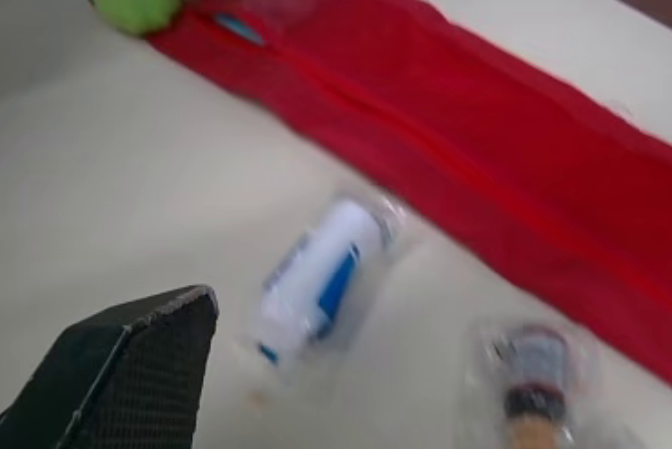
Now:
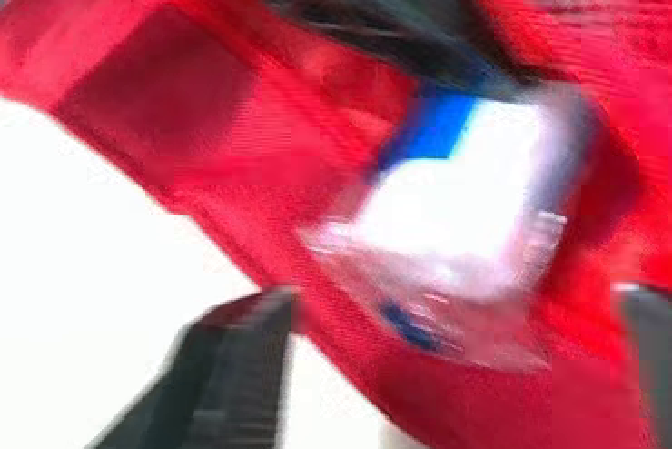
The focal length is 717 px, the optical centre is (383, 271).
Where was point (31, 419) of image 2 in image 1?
[172, 215]
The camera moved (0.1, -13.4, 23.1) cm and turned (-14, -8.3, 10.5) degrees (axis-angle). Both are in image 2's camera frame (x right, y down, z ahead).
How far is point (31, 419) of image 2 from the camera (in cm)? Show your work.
Same point in image 1: (172, 215)
Lens distortion: small
Without the rotation = (172, 215) rotated by (14, 8.3, -10.5) degrees = (251, 69)
Disparity in y = 69 - 419 = -350 px
Pixels from centre = 69 - 271 = -202 px
Depth = (focal length × move down - pixels from centre × move ahead) / disparity = (717 × (-13.4) - (-202) × 23.1) / (-350) = (-9607.8 - (-4666.2)) / (-350) = -4941.6 / (-350) = 14.1 cm
